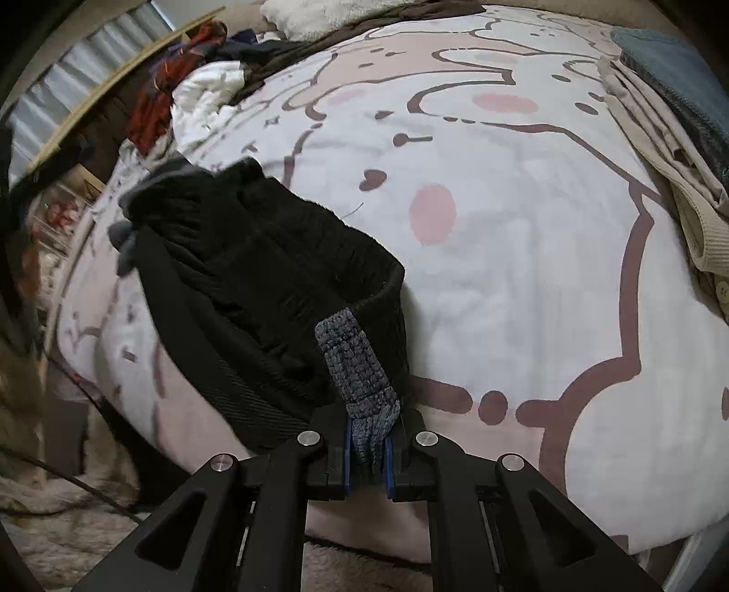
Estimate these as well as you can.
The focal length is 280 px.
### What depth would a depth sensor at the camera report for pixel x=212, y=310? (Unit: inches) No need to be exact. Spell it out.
six inches

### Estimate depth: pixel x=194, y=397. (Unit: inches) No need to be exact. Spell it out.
six inches

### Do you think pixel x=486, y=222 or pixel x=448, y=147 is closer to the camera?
pixel x=486, y=222

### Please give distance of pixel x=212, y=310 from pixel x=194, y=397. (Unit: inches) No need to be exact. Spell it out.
three inches

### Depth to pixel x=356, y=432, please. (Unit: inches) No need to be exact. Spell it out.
three inches

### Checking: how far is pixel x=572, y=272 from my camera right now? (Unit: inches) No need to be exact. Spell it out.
four inches

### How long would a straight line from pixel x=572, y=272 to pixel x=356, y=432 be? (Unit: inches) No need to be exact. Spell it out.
five inches

